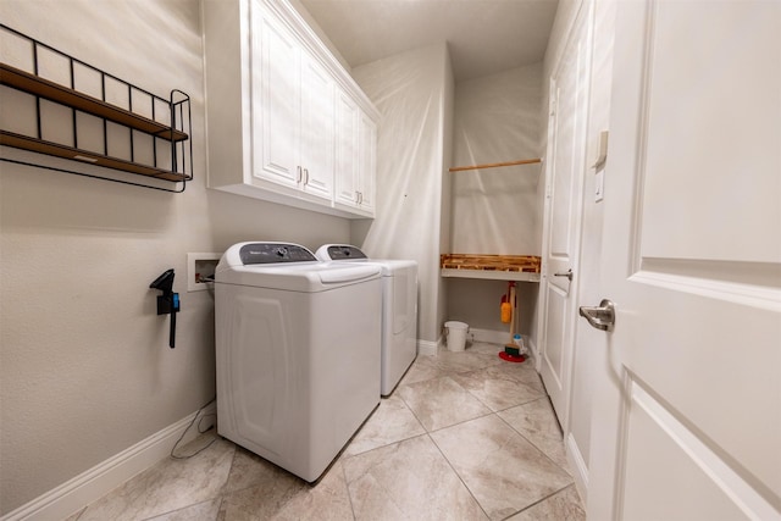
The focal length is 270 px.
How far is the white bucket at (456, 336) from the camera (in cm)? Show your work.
Edges: (456, 320), (456, 352)
True span ≈ 29.7 cm
Apparent span = 352 - 320 = 32 px
Depth = focal length * true span / apparent span = 270 * 29.7 / 32 = 250.6 cm
